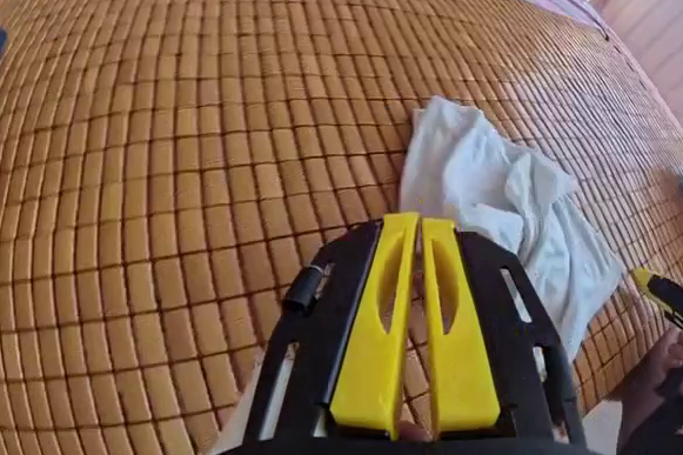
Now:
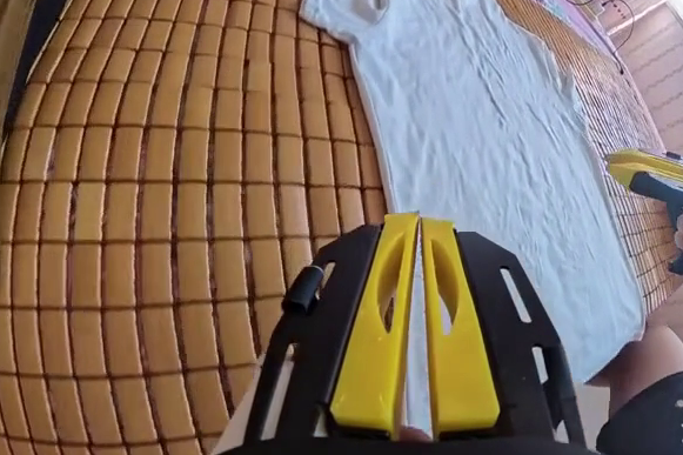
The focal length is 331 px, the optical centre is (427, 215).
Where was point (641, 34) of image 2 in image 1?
out of view
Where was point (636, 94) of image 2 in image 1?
[629, 60]
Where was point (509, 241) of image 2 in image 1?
hidden
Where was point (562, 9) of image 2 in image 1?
out of view
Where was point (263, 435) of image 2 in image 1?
on the gripper
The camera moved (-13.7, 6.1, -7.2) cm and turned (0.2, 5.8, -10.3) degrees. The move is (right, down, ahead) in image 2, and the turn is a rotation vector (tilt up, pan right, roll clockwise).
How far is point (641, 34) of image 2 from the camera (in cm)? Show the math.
In image 1: out of view, so can't triangulate
Depth by eye ~ 154.6 cm
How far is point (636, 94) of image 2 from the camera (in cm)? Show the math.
In image 1: (629, 60)
Lens distortion: too large to triangulate
Depth by eye ~ 113.9 cm
